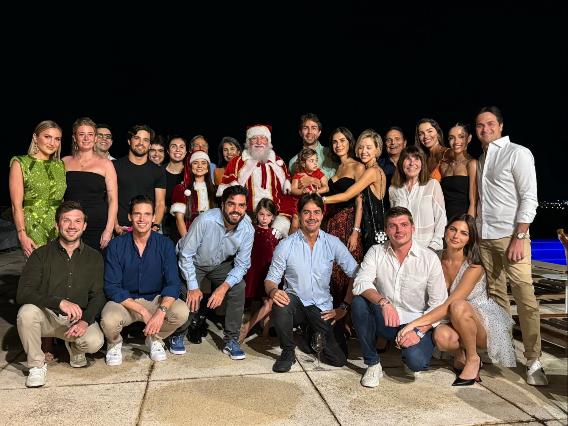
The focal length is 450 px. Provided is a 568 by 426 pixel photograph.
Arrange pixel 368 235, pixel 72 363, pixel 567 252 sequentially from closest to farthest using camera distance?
pixel 567 252
pixel 72 363
pixel 368 235

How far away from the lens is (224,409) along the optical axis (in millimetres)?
2238

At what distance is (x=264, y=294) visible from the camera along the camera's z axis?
11.5 ft

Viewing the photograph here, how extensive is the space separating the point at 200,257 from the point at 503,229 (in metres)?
2.11

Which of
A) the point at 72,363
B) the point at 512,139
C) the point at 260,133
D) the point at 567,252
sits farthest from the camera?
the point at 512,139

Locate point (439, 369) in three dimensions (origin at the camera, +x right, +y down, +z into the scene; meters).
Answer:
(0.97, 0.98, 2.81)

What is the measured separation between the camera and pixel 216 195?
398 centimetres

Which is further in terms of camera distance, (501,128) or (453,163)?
(453,163)

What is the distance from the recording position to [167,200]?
4.35 meters

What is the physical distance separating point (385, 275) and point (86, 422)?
5.97 ft

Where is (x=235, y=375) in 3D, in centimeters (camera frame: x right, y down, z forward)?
(-29, 98, 272)

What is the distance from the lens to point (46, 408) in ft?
7.31

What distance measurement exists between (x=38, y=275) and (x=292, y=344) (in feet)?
5.32

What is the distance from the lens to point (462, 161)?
3.51 metres

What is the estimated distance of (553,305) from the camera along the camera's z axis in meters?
4.80

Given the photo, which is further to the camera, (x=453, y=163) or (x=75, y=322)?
(x=453, y=163)

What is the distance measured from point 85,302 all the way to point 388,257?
1.94 meters

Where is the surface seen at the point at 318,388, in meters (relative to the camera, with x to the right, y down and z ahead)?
(0.19, 0.98, 2.51)

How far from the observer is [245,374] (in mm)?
2730

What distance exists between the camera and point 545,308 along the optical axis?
460cm

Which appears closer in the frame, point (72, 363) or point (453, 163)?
point (72, 363)

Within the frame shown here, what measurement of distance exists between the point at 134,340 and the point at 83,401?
114 centimetres

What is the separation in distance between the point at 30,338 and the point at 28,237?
840 mm
